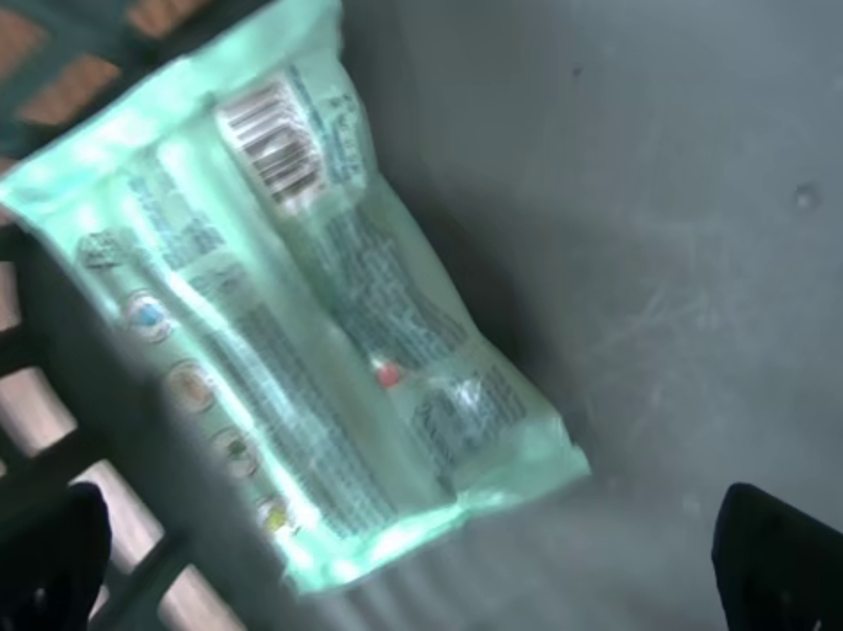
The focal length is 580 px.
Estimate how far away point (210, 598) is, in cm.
15.4
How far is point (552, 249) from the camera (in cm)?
14.2
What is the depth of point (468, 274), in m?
0.144
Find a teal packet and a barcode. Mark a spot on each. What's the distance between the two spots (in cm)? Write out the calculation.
Teal packet: at (214, 212), depth ≈ 12.2 cm
Barcode: at (262, 118), depth ≈ 11.9 cm
Offset in the image plane ≈ 2.2 cm
Depth offset = 12.2 − 11.9 = 0.3 cm
Distance = √(offset in the image plane² + depth offset²) = √(2.2² + 0.3²) = 2.2 cm
